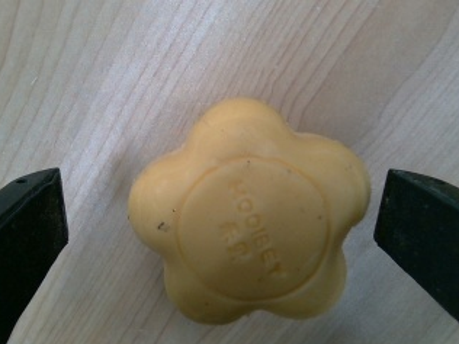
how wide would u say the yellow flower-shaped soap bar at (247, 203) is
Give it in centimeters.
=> 6.0 centimeters
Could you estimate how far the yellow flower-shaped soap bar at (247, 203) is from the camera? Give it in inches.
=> 3.1 inches
